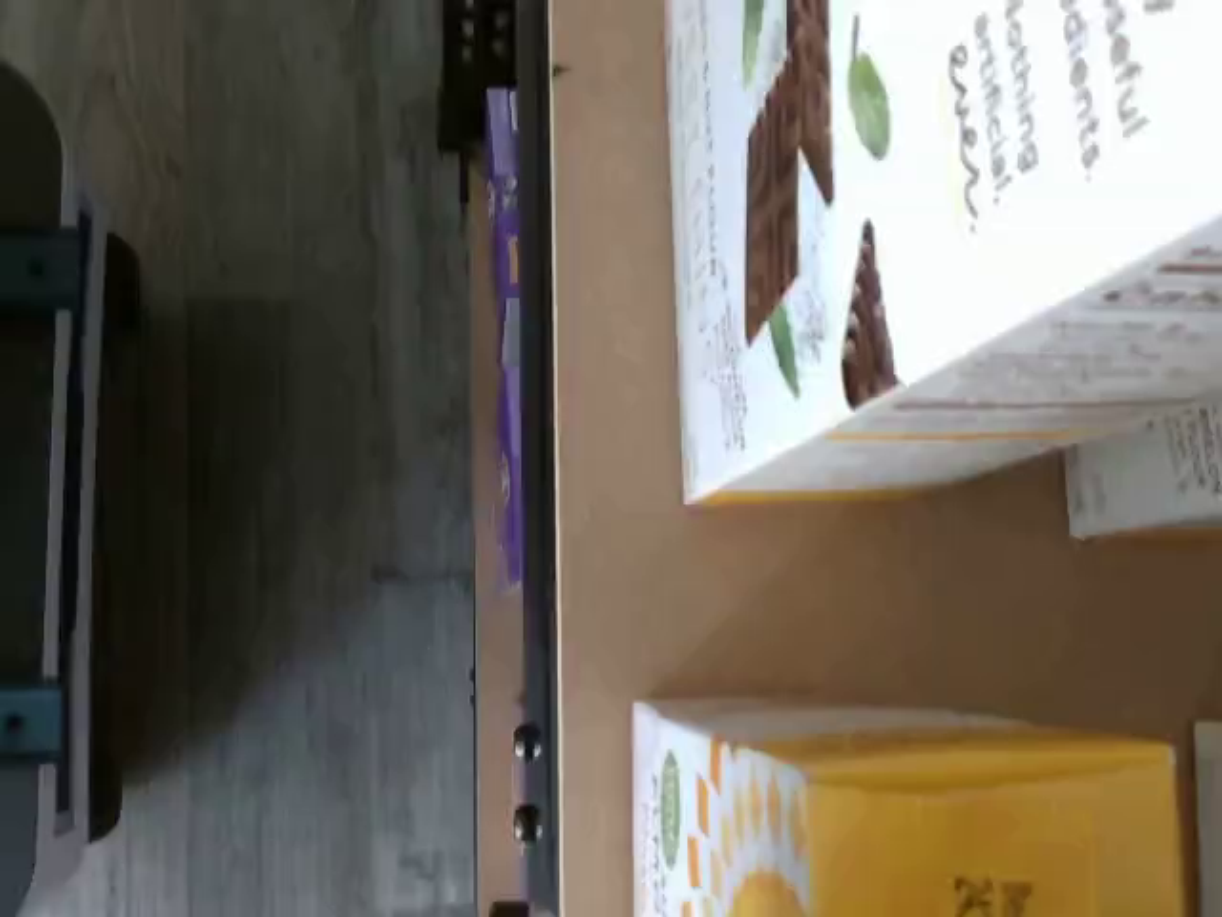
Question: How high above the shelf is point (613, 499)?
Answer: 0.0 cm

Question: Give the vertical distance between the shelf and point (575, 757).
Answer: 0.0 cm

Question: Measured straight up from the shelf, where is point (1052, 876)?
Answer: 13.8 cm

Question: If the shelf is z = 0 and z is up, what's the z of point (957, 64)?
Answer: 15.4 cm

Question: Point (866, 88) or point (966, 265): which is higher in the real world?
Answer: Point (966, 265)

